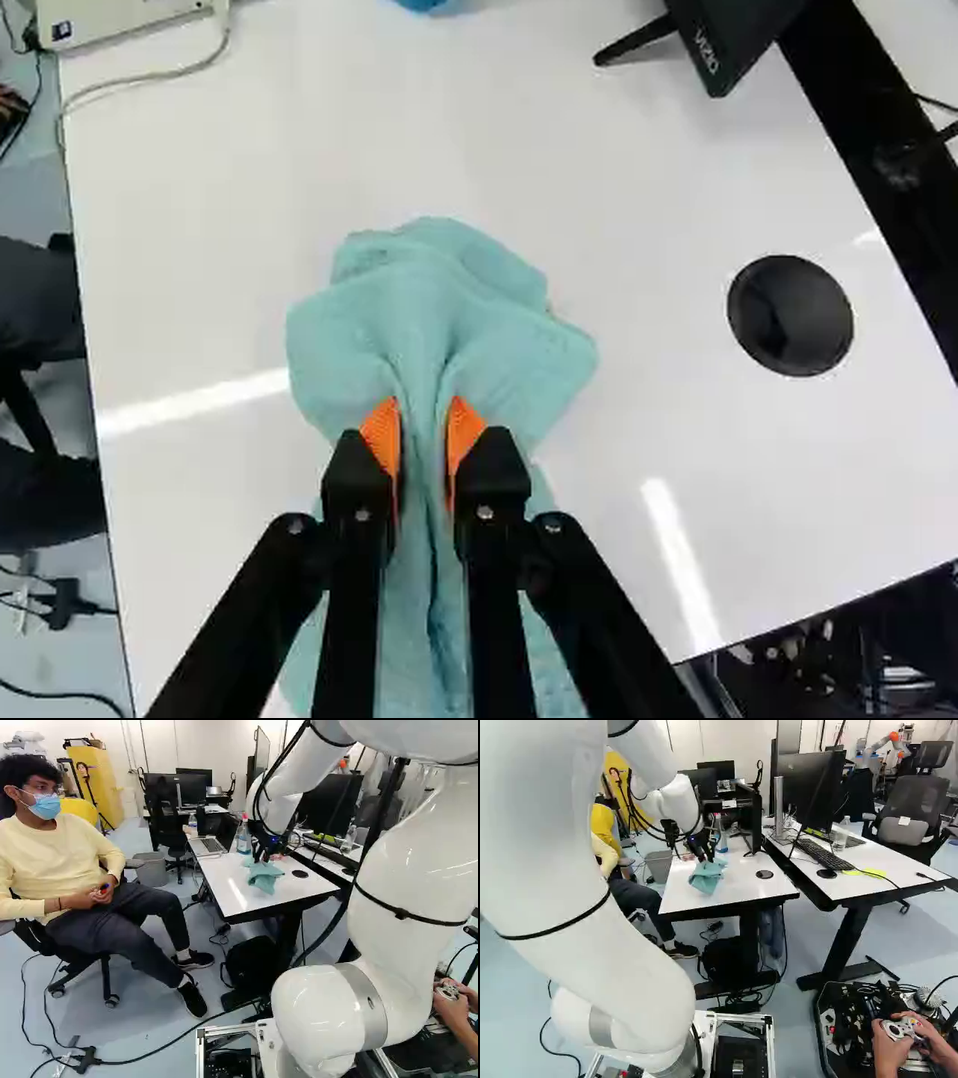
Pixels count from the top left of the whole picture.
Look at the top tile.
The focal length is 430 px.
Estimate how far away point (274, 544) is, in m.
0.12
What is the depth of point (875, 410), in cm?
28.6
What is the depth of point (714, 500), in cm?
27.8
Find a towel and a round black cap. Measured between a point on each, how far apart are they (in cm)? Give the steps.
Towel: at (445, 316), depth ~ 18.6 cm
Round black cap: at (791, 316), depth ~ 30.1 cm
Gap in the image plane ~ 25.2 cm
Depth gap = 30.1 - 18.6 = 11.5 cm
Distance = sqrt(gap in the image plane**2 + depth gap**2) = sqrt(25.2**2 + 11.5**2) = 27.7 cm
